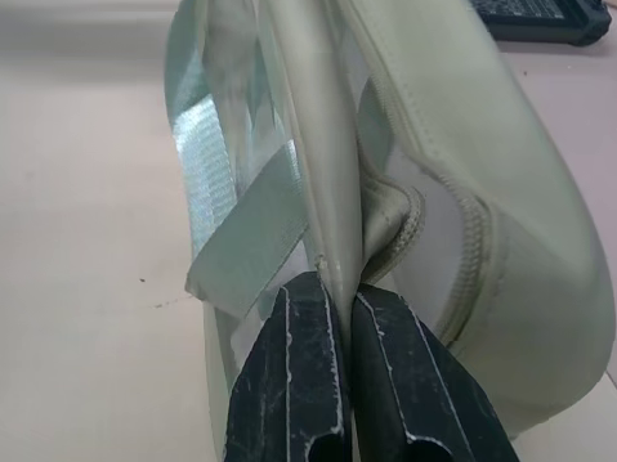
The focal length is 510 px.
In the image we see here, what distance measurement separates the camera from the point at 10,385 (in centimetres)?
20.5

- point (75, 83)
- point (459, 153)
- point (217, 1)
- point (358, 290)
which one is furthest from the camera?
point (75, 83)

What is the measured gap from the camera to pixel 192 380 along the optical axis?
0.222 metres

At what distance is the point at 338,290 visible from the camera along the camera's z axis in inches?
3.39

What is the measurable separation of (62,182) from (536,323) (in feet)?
0.826

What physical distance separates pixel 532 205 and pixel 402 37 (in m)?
0.059

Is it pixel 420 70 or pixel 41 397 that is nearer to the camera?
pixel 420 70

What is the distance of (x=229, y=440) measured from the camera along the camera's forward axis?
0.060 metres

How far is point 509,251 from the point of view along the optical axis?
0.094 m

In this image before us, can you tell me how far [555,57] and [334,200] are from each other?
0.459 metres

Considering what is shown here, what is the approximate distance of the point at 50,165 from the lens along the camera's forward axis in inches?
10.89

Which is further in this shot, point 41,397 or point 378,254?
point 41,397

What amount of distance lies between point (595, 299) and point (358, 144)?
54mm

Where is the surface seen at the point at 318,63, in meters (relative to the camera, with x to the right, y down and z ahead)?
(0.002, -0.034, 0.105)

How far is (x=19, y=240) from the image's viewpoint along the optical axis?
9.68 inches

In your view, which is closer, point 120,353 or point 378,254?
point 378,254

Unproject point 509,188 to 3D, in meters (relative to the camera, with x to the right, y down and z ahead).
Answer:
(0.041, -0.009, 0.105)

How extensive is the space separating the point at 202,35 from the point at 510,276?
0.523 feet

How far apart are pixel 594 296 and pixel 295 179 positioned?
0.061m

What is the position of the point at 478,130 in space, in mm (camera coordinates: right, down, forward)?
(38, -23, 116)

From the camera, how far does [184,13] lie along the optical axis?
0.210 metres

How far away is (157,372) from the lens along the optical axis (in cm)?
22.1

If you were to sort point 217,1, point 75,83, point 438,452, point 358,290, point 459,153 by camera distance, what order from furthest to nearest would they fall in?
1. point 75,83
2. point 217,1
3. point 459,153
4. point 358,290
5. point 438,452
